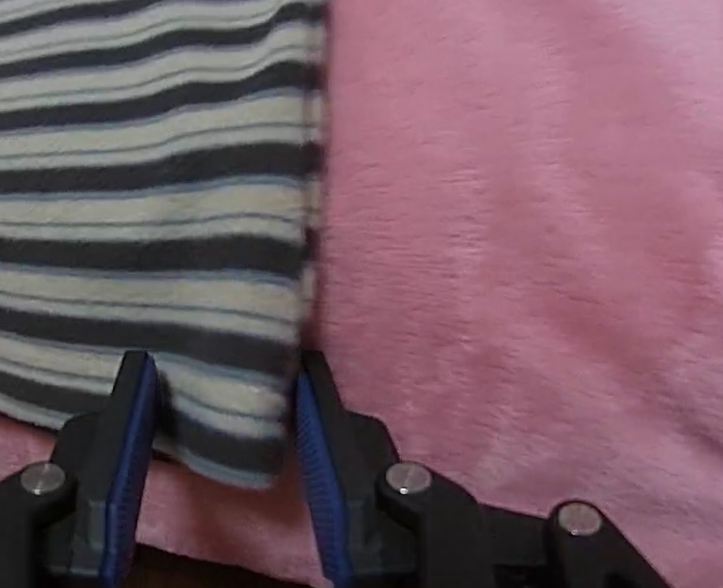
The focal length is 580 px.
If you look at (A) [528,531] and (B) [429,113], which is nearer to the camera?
(A) [528,531]

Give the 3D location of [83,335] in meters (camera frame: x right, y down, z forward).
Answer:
(-0.063, 0.011, 0.123)

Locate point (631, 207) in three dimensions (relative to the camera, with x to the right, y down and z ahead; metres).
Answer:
(0.056, -0.015, 0.109)

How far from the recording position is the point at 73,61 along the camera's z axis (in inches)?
5.47

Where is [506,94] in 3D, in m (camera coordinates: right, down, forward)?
(0.033, -0.042, 0.120)

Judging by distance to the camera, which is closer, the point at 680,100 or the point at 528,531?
the point at 528,531

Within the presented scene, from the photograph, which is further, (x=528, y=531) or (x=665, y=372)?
(x=665, y=372)

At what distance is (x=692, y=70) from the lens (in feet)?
0.365

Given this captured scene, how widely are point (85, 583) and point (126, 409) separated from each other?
1.49 inches

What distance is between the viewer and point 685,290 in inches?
4.09

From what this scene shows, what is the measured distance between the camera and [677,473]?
0.328 feet

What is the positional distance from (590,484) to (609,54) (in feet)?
0.297

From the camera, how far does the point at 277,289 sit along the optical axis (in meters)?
0.114

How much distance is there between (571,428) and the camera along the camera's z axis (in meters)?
0.106

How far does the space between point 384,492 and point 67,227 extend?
0.098 m

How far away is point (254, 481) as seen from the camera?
114 mm

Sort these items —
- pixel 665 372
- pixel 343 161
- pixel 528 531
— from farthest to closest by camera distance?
pixel 343 161 > pixel 665 372 > pixel 528 531

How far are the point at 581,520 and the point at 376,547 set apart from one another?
3.1 cm

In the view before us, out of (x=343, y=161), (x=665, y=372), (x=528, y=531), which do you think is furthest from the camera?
(x=343, y=161)

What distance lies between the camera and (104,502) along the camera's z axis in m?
0.073

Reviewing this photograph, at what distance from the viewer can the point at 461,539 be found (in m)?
0.074

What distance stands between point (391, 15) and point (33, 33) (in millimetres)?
112
